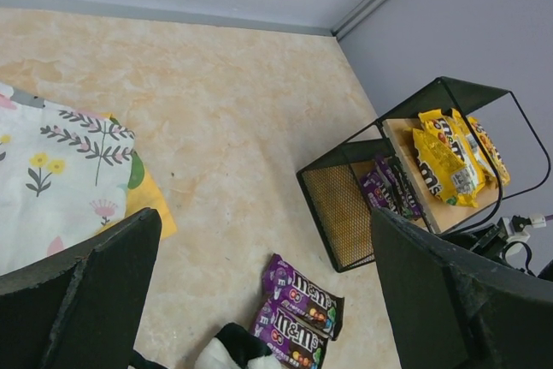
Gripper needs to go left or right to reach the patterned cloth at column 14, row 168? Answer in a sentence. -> Relative to my fingers, the patterned cloth at column 14, row 168 is on my left.
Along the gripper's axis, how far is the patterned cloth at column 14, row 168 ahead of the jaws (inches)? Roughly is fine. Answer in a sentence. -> In the pointing direction, the distance still to close between the jaws and the patterned cloth at column 14, row 168 is 5 inches.
